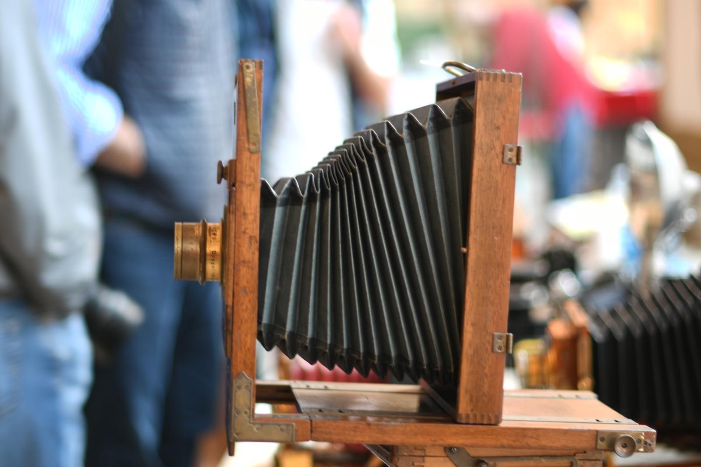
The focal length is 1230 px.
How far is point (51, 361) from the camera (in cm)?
137.9
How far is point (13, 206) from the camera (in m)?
1.281
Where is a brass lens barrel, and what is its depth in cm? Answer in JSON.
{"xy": [198, 252], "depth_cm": 100.6}
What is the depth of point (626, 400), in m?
1.324
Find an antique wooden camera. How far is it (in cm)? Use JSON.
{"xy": [392, 288], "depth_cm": 104.0}
